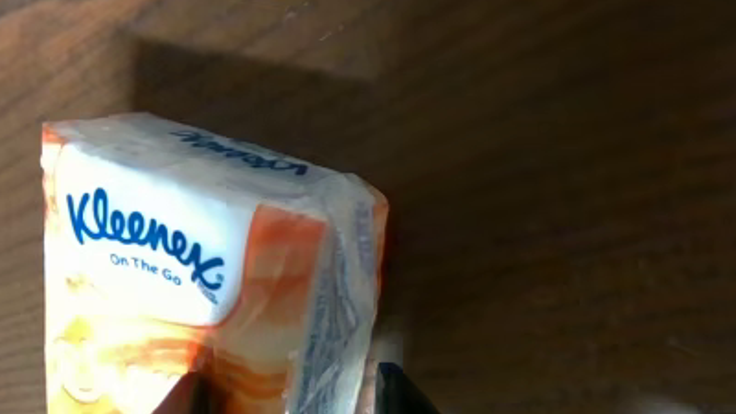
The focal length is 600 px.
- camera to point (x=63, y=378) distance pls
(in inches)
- Close to 3.9 inches.
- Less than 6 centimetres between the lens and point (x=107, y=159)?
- No
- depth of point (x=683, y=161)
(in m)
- The camera is 0.080 metres from point (x=683, y=161).
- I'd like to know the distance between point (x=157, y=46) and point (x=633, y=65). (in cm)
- Estimated: 7.5 centimetres.
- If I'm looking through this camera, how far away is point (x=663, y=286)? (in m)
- It's about 0.084 metres away.
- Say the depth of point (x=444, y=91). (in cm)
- I'd estimate 8.8 centimetres.
